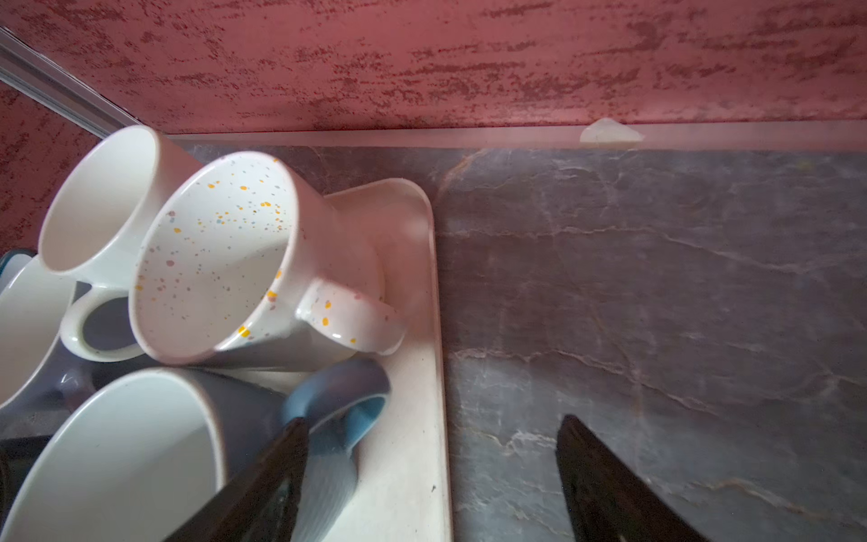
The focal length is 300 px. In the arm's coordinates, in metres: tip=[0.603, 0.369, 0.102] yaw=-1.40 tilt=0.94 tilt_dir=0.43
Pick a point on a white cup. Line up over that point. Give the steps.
White cup: pixel (115, 190)
Where the gripper would land: (473, 425)
Error right in the image ≈ -0.176 m
Error up in the image ≈ 0.114 m
Image right, in the arm's axes = (cos(yaw), sin(yaw)) = (cos(-1.40), sin(-1.40)) = (0.170, -0.985)
Image up, in the arm's axes = (-sin(yaw), cos(yaw)) = (0.985, 0.170)
Move = error right × image right + error up × image up = -0.176 × (0.170, -0.985) + 0.114 × (0.985, 0.170) = (0.082, 0.193) m
New position = tip + move = (0.603, 0.369) + (0.082, 0.193) = (0.685, 0.562) m
Distance to move = √(0.082² + 0.193²) = 0.210 m
Lined up before the move (within 0.02 m)? 0.210 ≥ 0.02, so no
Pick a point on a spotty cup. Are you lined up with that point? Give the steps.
Spotty cup: pixel (257, 230)
Where the gripper would land: (473, 425)
Error right in the image ≈ -0.104 m
Error up in the image ≈ 0.094 m
Image right, in the arm's axes = (cos(yaw), sin(yaw)) = (cos(-1.40), sin(-1.40)) = (0.170, -0.985)
Image up, in the arm's axes = (-sin(yaw), cos(yaw)) = (0.985, 0.170)
Move = error right × image right + error up × image up = -0.104 × (0.170, -0.985) + 0.094 × (0.985, 0.170) = (0.075, 0.118) m
New position = tip + move = (0.603, 0.369) + (0.075, 0.118) = (0.678, 0.487) m
Distance to move = √(0.075² + 0.118²) = 0.140 m
Lined up (within 0.02 m)? 0.140 ≥ 0.02, so no
